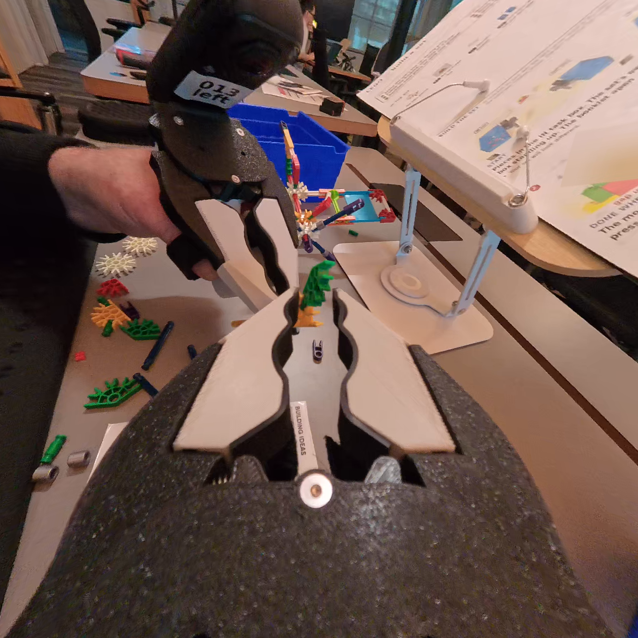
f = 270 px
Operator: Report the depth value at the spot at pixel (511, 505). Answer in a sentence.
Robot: The spot at pixel (511, 505) lies at roughly 5.3 centimeters from the camera.
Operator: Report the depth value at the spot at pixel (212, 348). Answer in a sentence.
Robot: The spot at pixel (212, 348) lies at roughly 9.3 centimeters from the camera.
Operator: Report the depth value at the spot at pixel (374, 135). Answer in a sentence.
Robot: The spot at pixel (374, 135) lies at roughly 84.8 centimeters from the camera.
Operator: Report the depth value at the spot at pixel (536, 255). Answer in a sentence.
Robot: The spot at pixel (536, 255) lies at roughly 19.2 centimeters from the camera.
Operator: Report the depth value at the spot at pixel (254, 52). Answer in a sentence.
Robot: The spot at pixel (254, 52) lies at roughly 13.1 centimeters from the camera.
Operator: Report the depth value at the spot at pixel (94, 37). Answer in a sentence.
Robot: The spot at pixel (94, 37) lies at roughly 169.6 centimeters from the camera.
